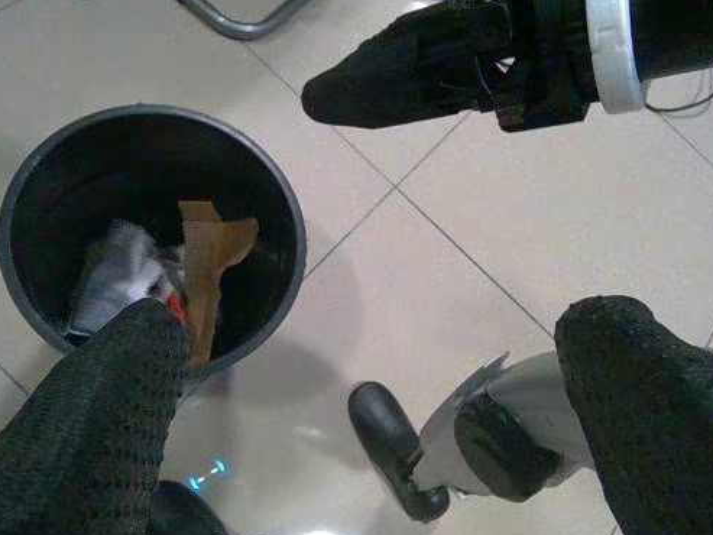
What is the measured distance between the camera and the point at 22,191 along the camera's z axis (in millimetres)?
454

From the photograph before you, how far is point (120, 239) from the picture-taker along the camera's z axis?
0.639 m

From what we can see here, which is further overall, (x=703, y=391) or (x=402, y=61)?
(x=402, y=61)

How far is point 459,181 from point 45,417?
898mm

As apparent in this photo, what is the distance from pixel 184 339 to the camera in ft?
0.330

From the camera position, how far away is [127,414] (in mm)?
74

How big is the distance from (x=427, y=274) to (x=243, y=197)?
0.340 meters

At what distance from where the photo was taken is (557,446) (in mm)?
390

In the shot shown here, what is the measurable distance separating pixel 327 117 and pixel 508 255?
2.345 feet

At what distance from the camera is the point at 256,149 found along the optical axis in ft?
1.785

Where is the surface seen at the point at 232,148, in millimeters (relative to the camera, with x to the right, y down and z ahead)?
(-117, -112, 554)

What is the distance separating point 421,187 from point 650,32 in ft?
2.373

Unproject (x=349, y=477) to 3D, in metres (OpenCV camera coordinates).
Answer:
(-0.009, 0.254, 0.704)

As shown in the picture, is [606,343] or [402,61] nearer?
[606,343]

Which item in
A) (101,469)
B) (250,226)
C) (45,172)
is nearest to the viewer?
(101,469)

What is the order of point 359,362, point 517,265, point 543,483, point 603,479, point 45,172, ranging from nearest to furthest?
point 603,479 → point 543,483 → point 45,172 → point 359,362 → point 517,265

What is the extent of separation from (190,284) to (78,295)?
0.121 m

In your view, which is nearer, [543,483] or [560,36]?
[560,36]

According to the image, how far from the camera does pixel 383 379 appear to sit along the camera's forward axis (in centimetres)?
76.5

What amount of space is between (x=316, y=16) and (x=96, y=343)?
0.954 m

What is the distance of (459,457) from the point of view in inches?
18.74

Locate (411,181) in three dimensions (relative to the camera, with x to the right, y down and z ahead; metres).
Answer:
(0.081, -0.128, 0.896)

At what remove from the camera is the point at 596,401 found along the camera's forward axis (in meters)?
0.093
